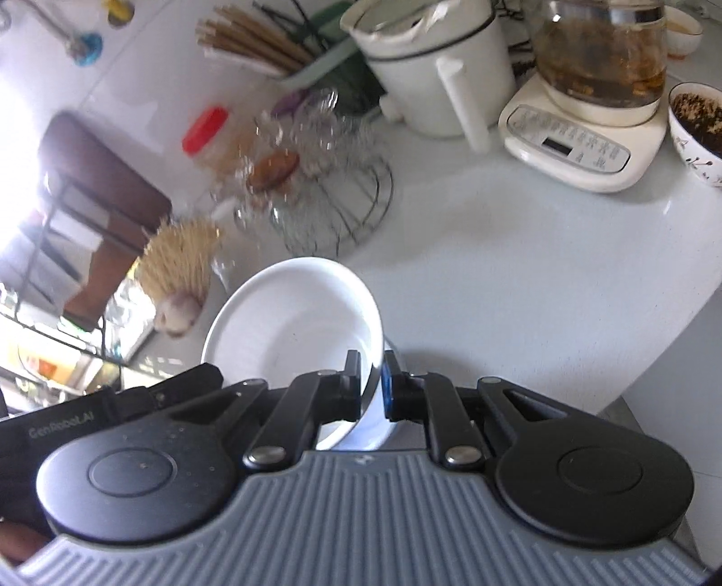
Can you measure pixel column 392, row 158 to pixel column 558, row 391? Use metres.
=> 0.337 metres
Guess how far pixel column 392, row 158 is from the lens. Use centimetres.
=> 42.0 centimetres
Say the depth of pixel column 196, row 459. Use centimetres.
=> 5.0 centimetres
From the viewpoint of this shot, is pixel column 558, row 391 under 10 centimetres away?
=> no
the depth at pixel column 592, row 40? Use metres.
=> 0.179 metres
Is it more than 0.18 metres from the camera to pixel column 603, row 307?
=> yes
